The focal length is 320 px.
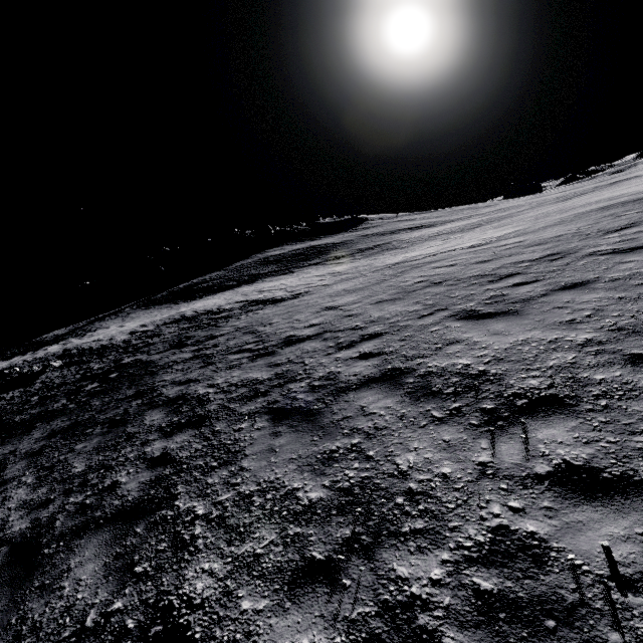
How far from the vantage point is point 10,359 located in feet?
102

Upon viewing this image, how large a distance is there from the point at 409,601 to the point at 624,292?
19.0 ft

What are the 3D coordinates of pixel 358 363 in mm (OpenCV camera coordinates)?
(713, 811, 6250)

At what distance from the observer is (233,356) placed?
1028 centimetres

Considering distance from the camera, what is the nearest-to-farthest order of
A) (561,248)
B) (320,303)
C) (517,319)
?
1. (517,319)
2. (561,248)
3. (320,303)

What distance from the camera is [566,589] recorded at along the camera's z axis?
197 cm

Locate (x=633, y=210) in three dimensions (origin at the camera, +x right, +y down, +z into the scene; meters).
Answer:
(11.45, -4.08, 11.80)

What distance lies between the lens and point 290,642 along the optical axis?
2.26m

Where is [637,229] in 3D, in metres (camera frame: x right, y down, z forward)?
(8.48, -2.47, 8.63)

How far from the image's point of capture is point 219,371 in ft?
30.4

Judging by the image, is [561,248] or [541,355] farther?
[561,248]

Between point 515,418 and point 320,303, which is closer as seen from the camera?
point 515,418

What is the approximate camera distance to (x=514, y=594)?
2.04 meters

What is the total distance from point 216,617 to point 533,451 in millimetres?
3090

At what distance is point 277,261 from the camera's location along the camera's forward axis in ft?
156

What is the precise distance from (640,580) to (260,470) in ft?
11.8

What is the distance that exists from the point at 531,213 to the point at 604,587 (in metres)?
30.0

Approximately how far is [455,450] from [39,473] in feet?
28.8

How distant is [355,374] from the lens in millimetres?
5828

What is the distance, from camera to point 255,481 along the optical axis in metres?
4.08

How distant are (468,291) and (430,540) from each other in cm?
674

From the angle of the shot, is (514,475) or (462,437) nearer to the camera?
(514,475)

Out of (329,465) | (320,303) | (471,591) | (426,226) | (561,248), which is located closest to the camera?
(471,591)
